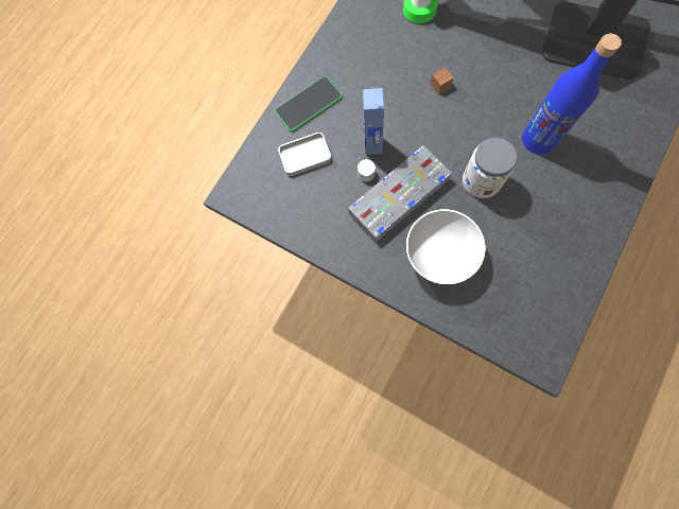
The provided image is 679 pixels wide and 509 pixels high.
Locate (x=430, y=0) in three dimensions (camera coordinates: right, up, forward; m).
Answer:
(0.216, 0.604, 1.027)

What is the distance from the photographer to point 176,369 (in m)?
1.518

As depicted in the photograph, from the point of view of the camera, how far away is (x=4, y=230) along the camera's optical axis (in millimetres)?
1704

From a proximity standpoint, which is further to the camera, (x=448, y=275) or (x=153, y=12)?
(x=153, y=12)

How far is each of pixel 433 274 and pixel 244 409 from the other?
0.913 metres

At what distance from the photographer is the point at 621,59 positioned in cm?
98.9

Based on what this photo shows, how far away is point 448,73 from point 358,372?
0.966 metres

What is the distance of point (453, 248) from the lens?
915mm

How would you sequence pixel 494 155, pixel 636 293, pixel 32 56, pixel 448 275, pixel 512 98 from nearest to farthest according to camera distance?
pixel 494 155, pixel 448 275, pixel 512 98, pixel 636 293, pixel 32 56

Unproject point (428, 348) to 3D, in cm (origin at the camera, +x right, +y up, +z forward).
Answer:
(30.2, -32.0, 147.3)

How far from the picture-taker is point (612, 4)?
0.926 meters

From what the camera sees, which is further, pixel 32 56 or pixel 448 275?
pixel 32 56

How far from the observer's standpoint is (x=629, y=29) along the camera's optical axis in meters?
1.007

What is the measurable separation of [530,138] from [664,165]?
100.6 centimetres

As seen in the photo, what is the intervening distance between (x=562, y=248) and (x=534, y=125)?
26.3 centimetres

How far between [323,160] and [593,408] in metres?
1.183

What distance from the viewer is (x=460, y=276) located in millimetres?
871

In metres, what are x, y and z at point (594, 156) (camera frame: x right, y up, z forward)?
(0.559, 0.215, 0.947)

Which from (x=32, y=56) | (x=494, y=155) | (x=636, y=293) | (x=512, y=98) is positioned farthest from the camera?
(x=32, y=56)

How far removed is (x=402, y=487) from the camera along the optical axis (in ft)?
4.503

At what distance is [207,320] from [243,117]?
824mm

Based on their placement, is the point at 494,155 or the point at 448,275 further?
the point at 448,275

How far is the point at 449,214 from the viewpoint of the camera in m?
0.887
